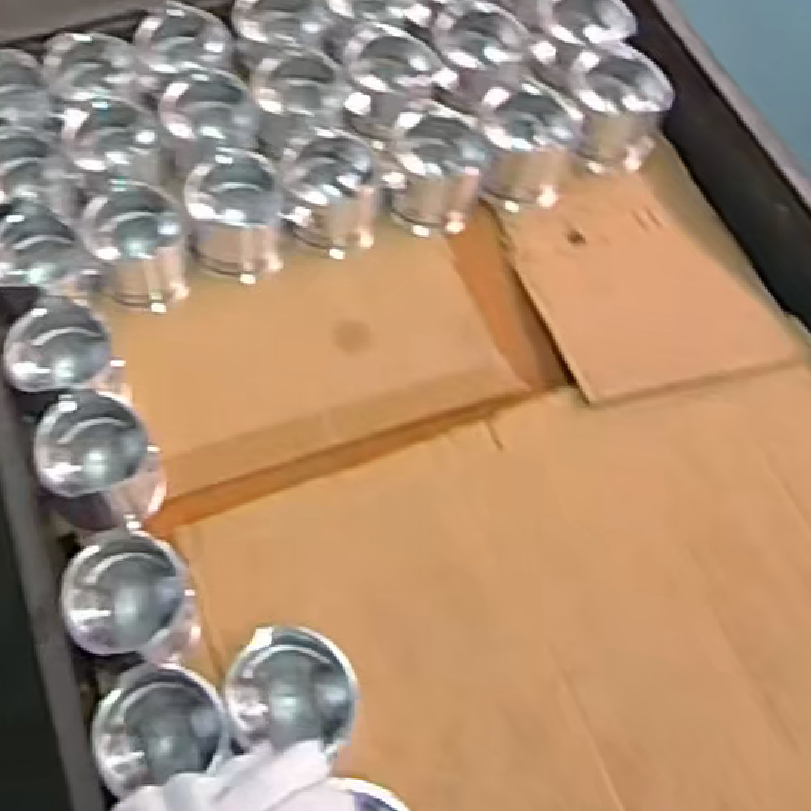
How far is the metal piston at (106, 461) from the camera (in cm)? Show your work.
Opposite edges: (97, 392), (97, 532)
Physical size ~ 11.1 cm
Size in the image = 532 - 392 = 140 px
Focal length ~ 1050 px
Distance from the camera = focal length * physical size / size in the image = 1050 * 11.1 / 140 = 83.2 cm
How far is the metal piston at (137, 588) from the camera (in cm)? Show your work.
Opposite edges: (58, 595), (195, 595)
Physical size ~ 10.0 cm
Size in the image = 195 - 58 = 137 px
Distance from the camera = focal length * physical size / size in the image = 1050 * 10.0 / 137 = 76.6 cm
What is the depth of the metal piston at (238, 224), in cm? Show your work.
Opposite edges: (235, 148), (235, 281)
Physical size ~ 12.3 cm
Size in the image = 281 - 148 = 133 px
Distance from the camera = focal length * physical size / size in the image = 1050 * 12.3 / 133 = 97.1 cm
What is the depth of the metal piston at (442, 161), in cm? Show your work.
Opposite edges: (435, 104), (435, 235)
Physical size ~ 12.4 cm
Size in the image = 235 - 104 = 131 px
Distance from the camera = focal length * physical size / size in the image = 1050 * 12.4 / 131 = 99.4 cm
